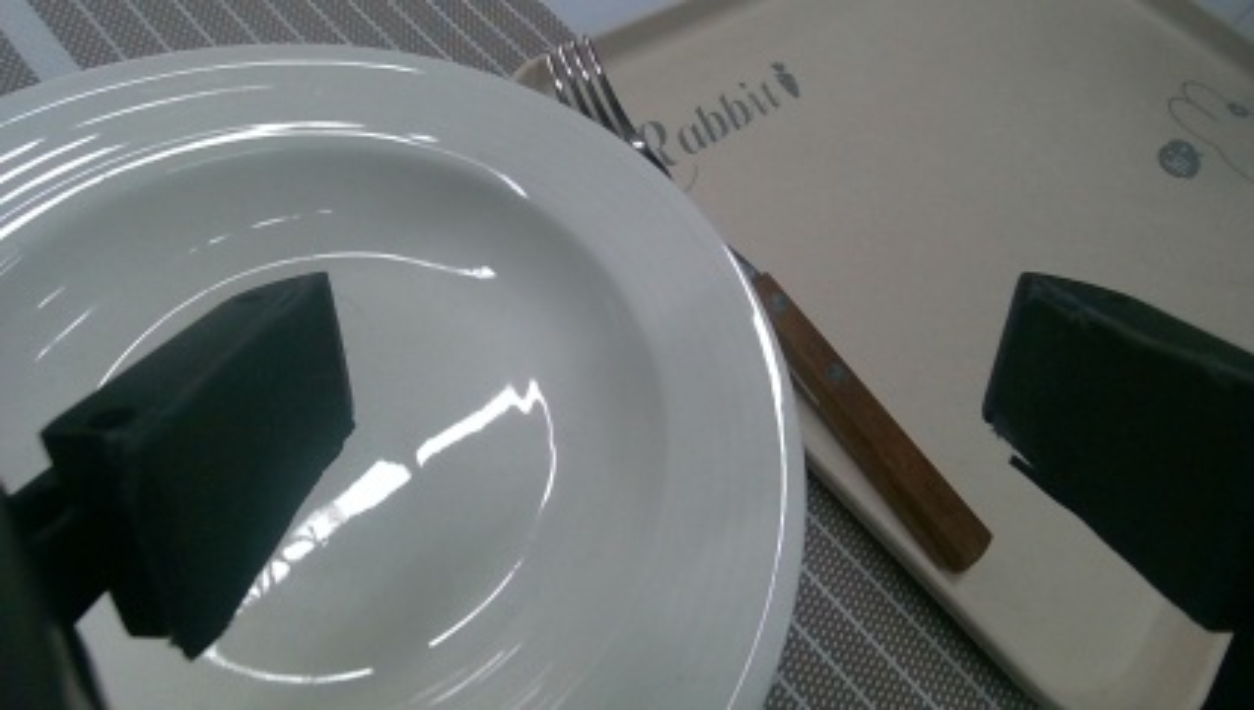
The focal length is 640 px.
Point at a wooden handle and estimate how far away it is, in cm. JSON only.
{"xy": [950, 533], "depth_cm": 17.0}
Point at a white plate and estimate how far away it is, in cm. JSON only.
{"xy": [536, 557], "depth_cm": 15.0}
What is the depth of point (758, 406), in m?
0.153
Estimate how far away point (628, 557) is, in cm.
14.2
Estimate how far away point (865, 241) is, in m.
0.228
